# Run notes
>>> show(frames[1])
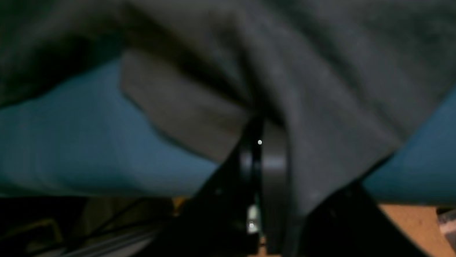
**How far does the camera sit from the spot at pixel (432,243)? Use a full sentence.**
From the lens, the spot at pixel (432,243) is about 27.8in away.

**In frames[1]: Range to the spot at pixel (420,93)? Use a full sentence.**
The z-distance from the camera to the spot at pixel (420,93) is 3.7in.

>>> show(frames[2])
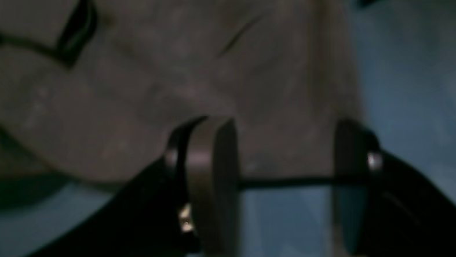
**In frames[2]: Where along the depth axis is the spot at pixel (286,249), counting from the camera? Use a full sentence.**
Seen from the camera, the spot at pixel (286,249) lies at a depth of 5.3in.

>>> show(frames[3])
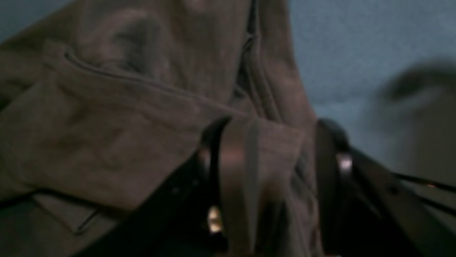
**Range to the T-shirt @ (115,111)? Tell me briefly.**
The distance from the camera to the T-shirt @ (115,111) is 6.6in.

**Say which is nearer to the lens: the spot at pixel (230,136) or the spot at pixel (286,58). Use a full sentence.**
Comparing the spot at pixel (230,136) and the spot at pixel (286,58), the smaller distance from the camera belongs to the spot at pixel (230,136).

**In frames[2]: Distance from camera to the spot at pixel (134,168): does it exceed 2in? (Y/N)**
Y

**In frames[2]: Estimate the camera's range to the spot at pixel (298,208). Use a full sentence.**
Seen from the camera, the spot at pixel (298,208) lies at a depth of 5.1in.

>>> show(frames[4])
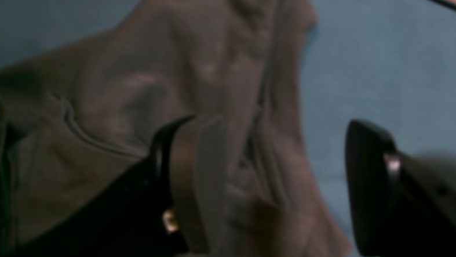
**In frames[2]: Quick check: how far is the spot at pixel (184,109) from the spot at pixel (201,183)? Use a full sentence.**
distance from the spot at pixel (184,109) to the spot at pixel (201,183) is roughly 2.5in

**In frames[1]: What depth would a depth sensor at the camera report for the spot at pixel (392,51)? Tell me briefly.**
The camera depth at the spot at pixel (392,51) is 3.8in.

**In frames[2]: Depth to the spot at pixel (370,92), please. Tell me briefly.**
The spot at pixel (370,92) is at a depth of 4.5in.

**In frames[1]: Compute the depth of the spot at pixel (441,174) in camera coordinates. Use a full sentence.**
Relative to the camera, the spot at pixel (441,174) sits at a depth of 3.8in.

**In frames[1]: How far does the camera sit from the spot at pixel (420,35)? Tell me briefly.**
The spot at pixel (420,35) is at a depth of 3.7in.

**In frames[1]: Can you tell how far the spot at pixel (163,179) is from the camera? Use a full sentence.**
The spot at pixel (163,179) appears at a camera distance of 6.3in.

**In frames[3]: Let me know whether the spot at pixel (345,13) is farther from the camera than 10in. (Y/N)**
N

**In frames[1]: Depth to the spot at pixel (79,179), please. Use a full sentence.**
The camera sees the spot at pixel (79,179) at a depth of 8.0in.

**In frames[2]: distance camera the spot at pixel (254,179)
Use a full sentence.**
The camera sees the spot at pixel (254,179) at a depth of 5.4in.

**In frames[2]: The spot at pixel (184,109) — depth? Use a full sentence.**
As far as I can tell, the spot at pixel (184,109) is 5.5in from the camera.

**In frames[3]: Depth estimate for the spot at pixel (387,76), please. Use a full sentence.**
The picture puts the spot at pixel (387,76) at a depth of 6.7in.

